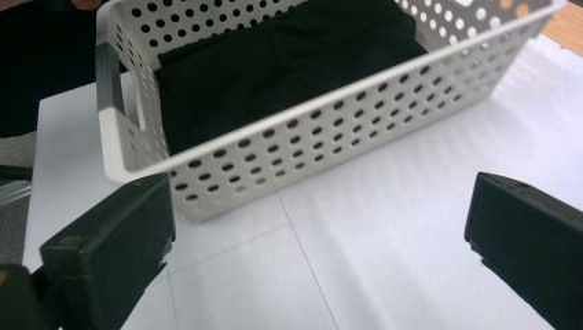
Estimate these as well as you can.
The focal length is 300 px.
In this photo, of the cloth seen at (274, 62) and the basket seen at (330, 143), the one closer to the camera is the basket.
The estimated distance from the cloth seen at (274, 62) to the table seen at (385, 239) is 0.194 m.
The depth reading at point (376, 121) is 0.208 m.
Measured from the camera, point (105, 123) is 0.177 m away.
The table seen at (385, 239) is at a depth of 0.201 m.
